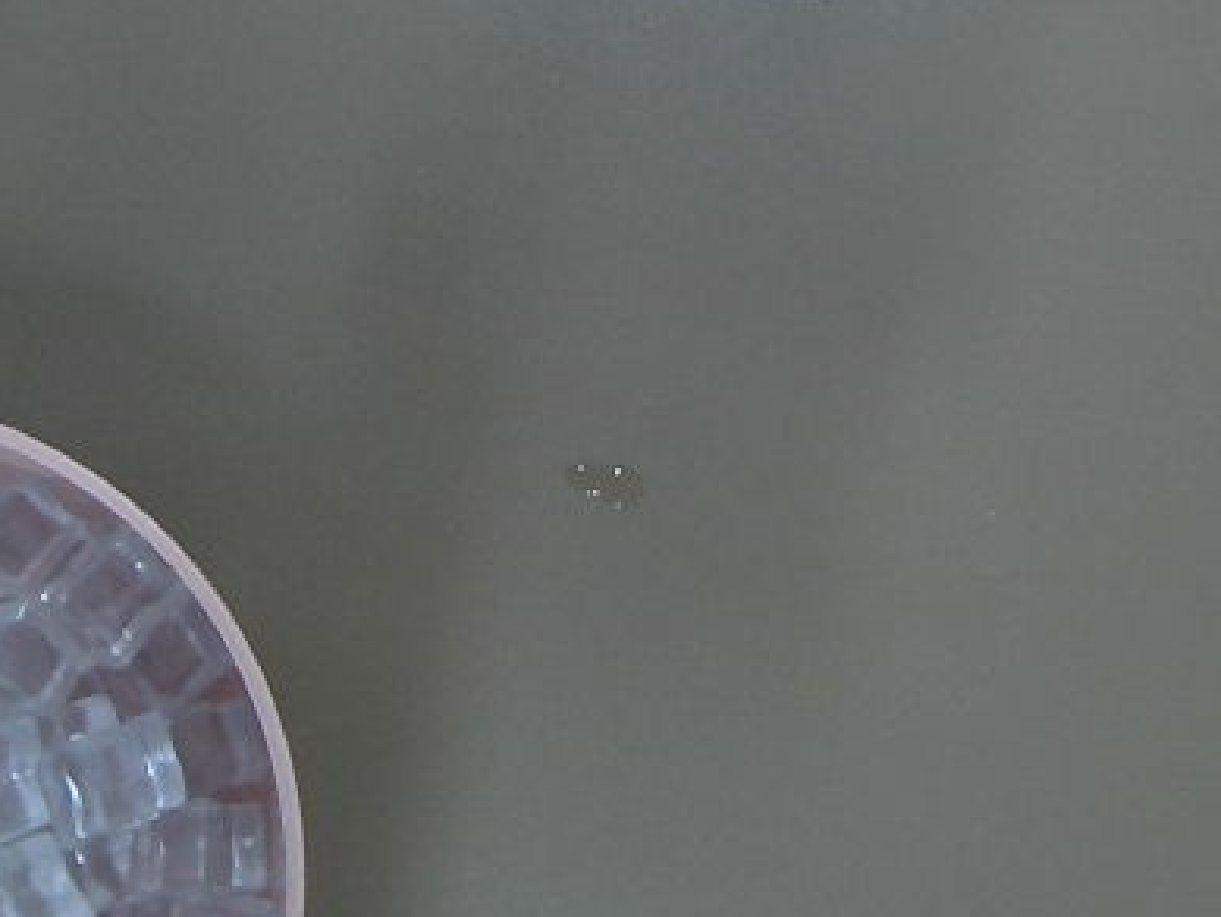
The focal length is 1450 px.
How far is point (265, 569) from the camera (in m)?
0.391
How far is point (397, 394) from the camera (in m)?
0.398
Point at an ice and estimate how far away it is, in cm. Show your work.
Location: (117, 774)
Endpoints: (50, 799), (176, 760)
Size in the image = √((176 − 50)² + (799 − 760)²) = 132 px
Actual size ≈ 2.8 cm
Distance = focal length × actual size / size in the image = 1450 × 2.8 / 132 = 30.8 cm
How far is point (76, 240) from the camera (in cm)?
39.6
